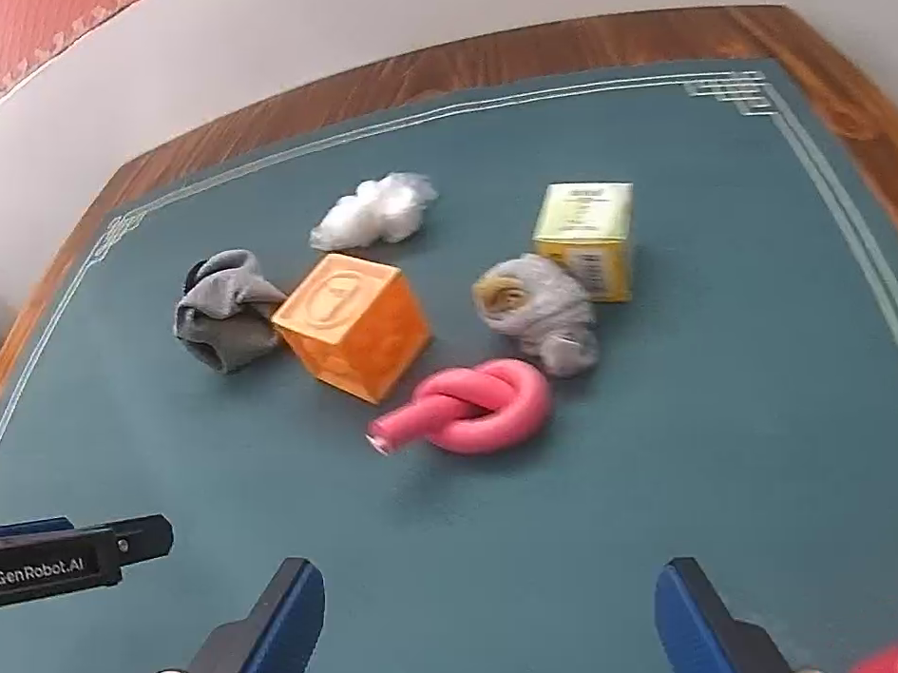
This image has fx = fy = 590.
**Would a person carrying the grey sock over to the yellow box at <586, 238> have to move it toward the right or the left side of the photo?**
right

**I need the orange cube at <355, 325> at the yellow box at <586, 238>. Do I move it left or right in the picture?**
right

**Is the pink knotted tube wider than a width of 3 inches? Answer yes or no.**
no

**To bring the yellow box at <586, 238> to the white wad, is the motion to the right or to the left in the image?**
left

